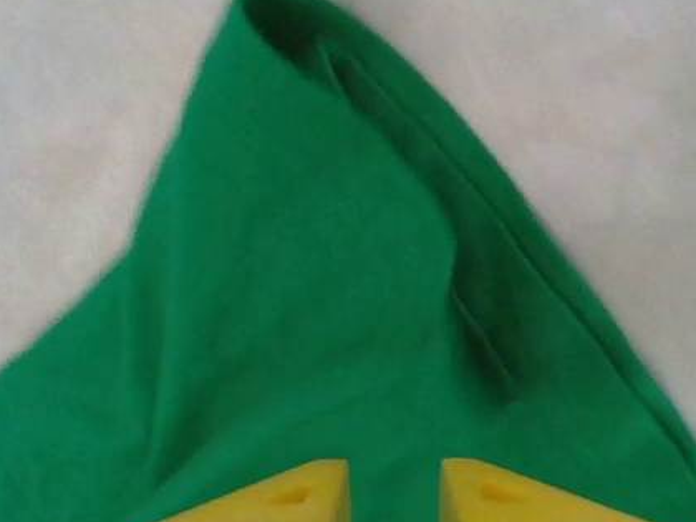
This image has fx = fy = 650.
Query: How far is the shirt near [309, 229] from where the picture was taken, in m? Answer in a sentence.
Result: The range from the camera to the shirt near [309, 229] is 0.16 m.
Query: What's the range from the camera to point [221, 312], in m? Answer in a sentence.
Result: The photo places point [221, 312] at a depth of 0.18 m.
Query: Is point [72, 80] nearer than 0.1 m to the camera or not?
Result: No.
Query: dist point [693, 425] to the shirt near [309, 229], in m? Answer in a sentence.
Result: The straight-line distance between point [693, 425] and the shirt near [309, 229] is 0.09 m.
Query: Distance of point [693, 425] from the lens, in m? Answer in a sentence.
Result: The distance from the camera to point [693, 425] is 0.12 m.
